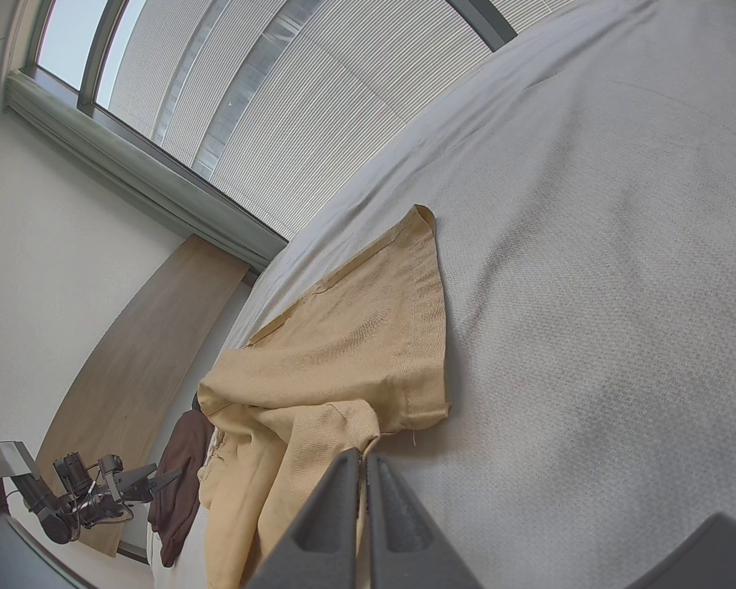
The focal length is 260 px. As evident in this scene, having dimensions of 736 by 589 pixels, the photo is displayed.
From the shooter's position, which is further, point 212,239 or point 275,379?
point 212,239

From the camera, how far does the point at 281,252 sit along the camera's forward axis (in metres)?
1.338

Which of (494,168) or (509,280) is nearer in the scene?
(509,280)

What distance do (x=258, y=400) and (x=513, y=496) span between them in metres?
0.175

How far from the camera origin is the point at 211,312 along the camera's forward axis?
1.125 m

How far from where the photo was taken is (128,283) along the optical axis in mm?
948

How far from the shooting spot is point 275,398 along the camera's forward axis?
165mm

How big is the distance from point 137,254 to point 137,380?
682 millimetres

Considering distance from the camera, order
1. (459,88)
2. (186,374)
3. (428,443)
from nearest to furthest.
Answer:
(428,443) → (459,88) → (186,374)

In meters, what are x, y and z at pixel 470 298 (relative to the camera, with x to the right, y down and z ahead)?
(0.065, 0.002, 0.156)

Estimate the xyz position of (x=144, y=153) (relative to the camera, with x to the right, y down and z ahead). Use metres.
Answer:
(-1.116, -0.744, 0.950)

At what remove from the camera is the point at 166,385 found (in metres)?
0.830

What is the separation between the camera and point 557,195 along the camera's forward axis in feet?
0.482

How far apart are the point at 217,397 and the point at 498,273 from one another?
0.301 meters

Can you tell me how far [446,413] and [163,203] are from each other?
1596 millimetres

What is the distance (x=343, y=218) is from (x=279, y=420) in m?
0.471

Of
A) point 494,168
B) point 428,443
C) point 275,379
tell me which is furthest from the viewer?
point 494,168

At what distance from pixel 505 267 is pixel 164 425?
118.5 centimetres

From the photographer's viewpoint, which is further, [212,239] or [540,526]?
[212,239]

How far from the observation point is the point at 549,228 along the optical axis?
0.138 metres

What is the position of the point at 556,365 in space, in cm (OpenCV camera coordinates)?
(8.2, 2.9, 9.4)

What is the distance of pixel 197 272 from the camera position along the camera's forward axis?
3.886ft

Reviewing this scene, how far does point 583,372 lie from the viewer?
0.272 feet
